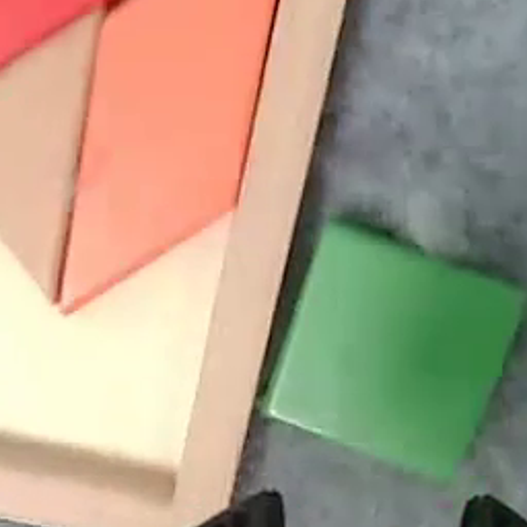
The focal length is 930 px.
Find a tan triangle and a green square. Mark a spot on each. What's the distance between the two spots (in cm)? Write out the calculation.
Tan triangle: at (11, 134), depth ≈ 14.4 cm
Green square: at (400, 336), depth ≈ 15.3 cm
Difference in the image plane ≈ 6.8 cm
Depth difference = 15.3 - 14.4 = 0.9 cm
Distance = √(difference in the image plane² + depth difference²) = √(6.8² + 0.9²) = 6.9 cm
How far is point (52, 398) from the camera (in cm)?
16.1
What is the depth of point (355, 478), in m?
0.169
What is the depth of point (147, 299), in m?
0.157
